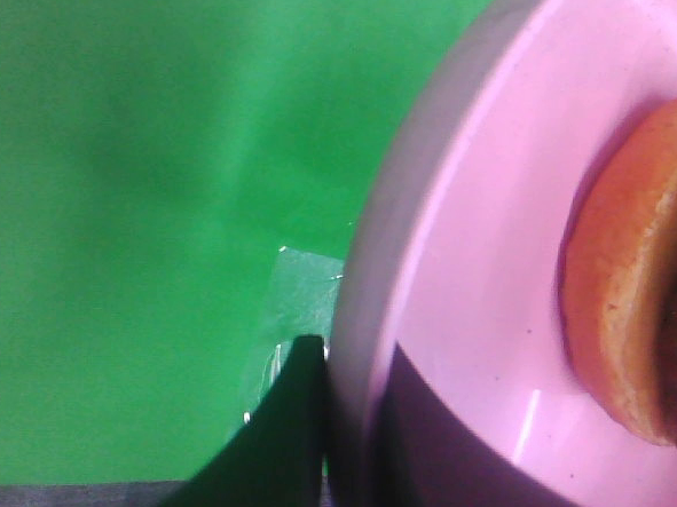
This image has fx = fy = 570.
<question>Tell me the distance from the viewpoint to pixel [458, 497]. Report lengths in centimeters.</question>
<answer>approximately 6.6 cm</answer>
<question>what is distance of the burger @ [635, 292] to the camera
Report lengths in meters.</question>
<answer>approximately 0.133 m</answer>
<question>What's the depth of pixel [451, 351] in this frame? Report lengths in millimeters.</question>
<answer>approximately 129 mm</answer>
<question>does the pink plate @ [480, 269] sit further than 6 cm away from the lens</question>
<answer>yes</answer>
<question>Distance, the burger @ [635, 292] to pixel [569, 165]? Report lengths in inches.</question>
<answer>approximately 1.3 in</answer>
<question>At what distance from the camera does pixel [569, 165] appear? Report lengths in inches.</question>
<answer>approximately 5.4 in</answer>
